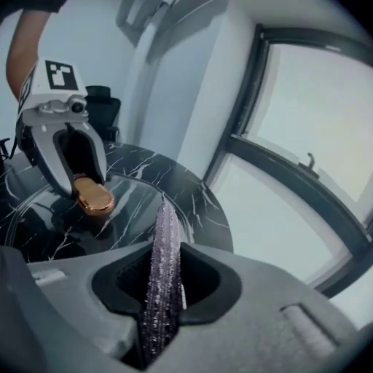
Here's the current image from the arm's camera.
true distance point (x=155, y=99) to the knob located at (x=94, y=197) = 94.2 centimeters.
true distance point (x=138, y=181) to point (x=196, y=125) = 37.4 centimeters.
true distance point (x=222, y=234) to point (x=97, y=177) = 25.2 centimeters.
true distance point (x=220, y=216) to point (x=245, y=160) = 44.9 centimeters.
